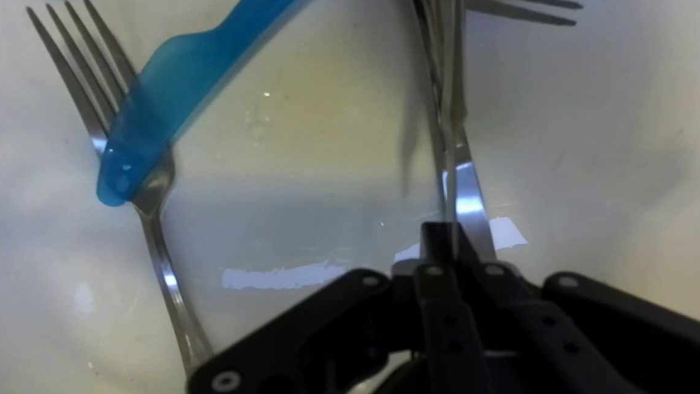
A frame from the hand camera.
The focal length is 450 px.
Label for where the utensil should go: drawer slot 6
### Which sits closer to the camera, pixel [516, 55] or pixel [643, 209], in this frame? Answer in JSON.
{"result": "pixel [516, 55]"}

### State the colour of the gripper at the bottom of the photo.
Black

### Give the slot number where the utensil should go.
The utensil should go in slot 6.

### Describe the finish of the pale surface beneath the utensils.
It is smooth and glossy, with bright reflections on it.

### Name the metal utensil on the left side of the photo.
A fork

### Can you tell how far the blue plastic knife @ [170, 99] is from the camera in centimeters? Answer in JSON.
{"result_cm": 17.5}

